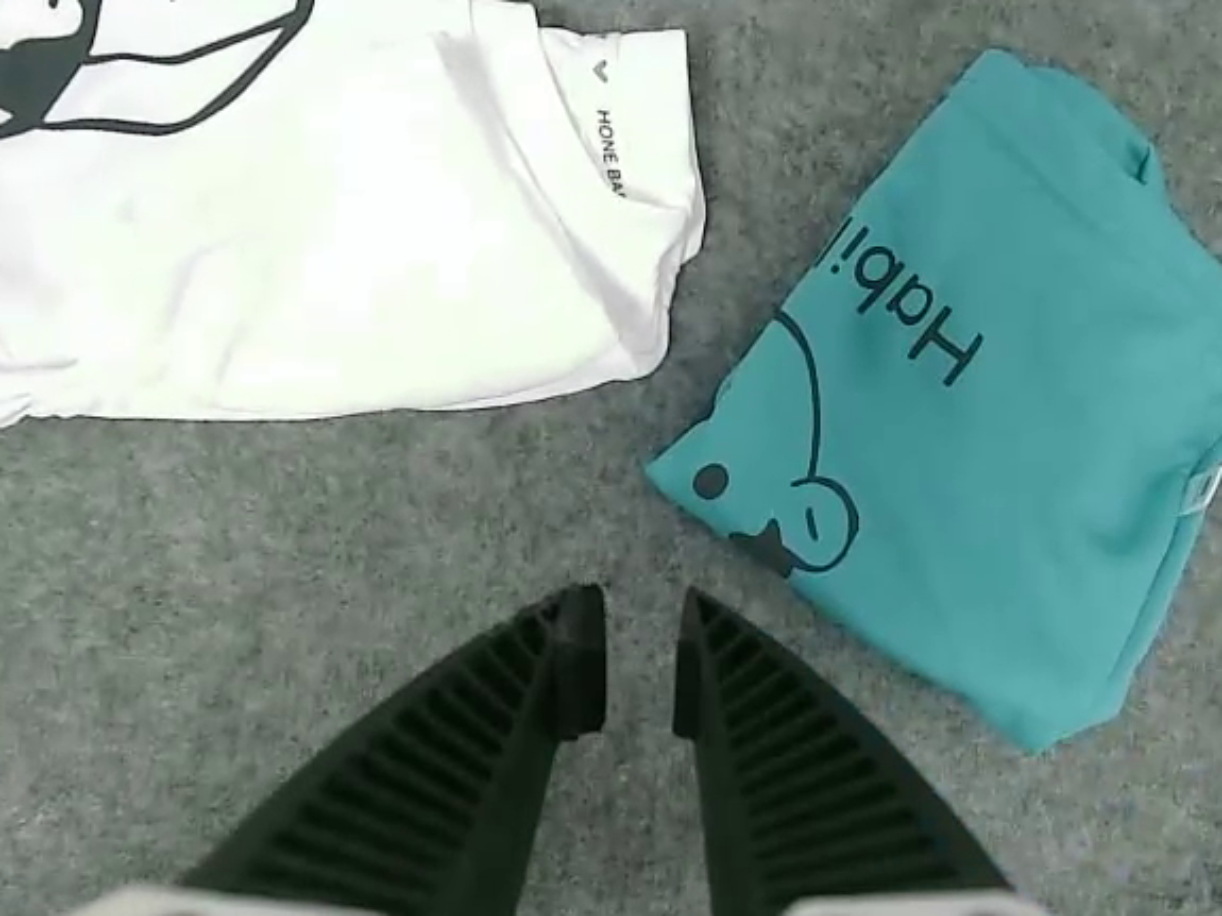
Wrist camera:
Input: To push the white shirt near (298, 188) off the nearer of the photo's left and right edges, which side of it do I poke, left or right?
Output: Right.
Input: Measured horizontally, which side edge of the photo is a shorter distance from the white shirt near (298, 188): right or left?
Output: Left.
